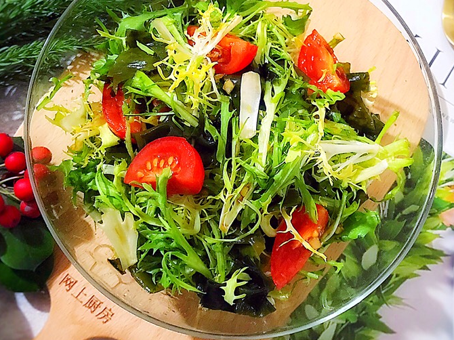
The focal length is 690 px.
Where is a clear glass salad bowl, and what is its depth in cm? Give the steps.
Pixel: (357, 49)
Edges: (38, 66), (437, 181)
Span in the image = sqrt((437 - 38)^2 + (181 - 66)^2) = 415 px
Real span ≈ 19.6 cm
Distance = focal length * real span / span in the image = 690 * 19.6 / 415 = 32.6 cm
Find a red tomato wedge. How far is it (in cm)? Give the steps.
Pixel: (293, 248)
Edges: (274, 285), (319, 204)
Span in the image = sqrt((319 - 274)^2 + (285 - 204)^2) = 93 px
Real span ≈ 3.9 cm
Distance = focal length * real span / span in the image = 690 * 3.9 / 93 = 28.9 cm
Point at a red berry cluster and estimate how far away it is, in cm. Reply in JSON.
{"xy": [13, 193], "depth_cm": 32.4}
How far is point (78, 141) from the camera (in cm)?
30.9
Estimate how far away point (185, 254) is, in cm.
28.8
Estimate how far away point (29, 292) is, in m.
0.33
